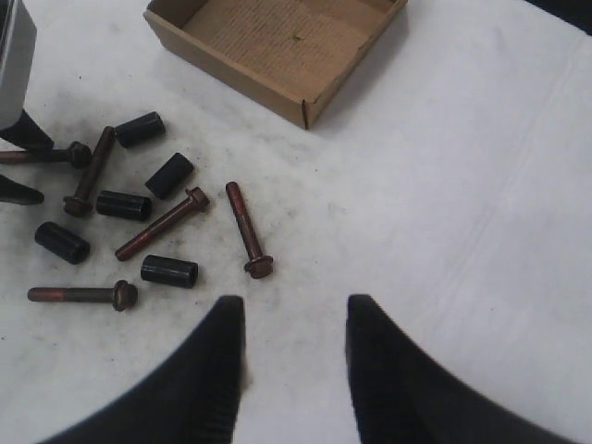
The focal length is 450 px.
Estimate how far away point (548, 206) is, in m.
0.324
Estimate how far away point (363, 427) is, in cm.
10.2
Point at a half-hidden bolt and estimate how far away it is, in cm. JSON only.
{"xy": [122, 296], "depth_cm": 30.2}
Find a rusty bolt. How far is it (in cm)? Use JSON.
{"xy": [79, 156], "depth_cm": 34.6}
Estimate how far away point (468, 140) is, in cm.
34.5
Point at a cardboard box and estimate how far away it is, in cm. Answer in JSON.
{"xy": [287, 53], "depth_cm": 38.0}
